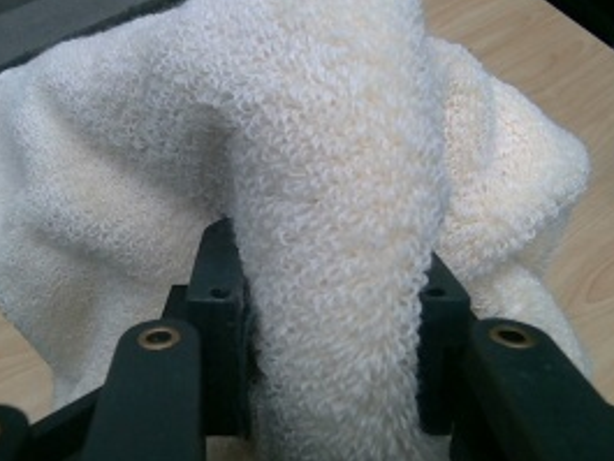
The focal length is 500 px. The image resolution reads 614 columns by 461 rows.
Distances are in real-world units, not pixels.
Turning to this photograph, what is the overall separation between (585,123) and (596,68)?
3.45 inches

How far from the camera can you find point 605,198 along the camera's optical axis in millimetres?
515

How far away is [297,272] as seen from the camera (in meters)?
0.082

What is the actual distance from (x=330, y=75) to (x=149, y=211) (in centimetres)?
5.2

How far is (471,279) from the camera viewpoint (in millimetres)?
105

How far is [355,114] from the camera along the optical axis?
81 millimetres

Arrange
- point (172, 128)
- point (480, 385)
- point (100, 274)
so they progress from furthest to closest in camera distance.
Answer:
point (100, 274) → point (172, 128) → point (480, 385)

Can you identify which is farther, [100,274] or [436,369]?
[100,274]

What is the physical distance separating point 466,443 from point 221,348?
3.9 centimetres

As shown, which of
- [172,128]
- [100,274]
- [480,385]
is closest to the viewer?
[480,385]

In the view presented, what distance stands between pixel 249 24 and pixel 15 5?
1721 mm

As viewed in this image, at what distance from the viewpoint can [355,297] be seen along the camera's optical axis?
8.0 cm

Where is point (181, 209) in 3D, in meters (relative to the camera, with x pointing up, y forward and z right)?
(0.005, 0.109, -0.028)

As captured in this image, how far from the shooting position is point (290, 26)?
3.28 inches

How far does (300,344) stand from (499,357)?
0.095 feet

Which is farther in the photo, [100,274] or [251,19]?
[100,274]

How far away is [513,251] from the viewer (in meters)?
0.107

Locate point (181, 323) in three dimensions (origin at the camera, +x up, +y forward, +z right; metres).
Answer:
(-0.014, 0.074, -0.019)

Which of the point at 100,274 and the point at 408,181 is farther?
the point at 100,274

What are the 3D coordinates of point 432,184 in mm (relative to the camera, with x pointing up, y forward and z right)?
(8, 85, 20)

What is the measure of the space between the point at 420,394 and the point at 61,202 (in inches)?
3.35

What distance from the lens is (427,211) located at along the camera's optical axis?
8.4 centimetres

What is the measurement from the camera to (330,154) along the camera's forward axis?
8.1 cm
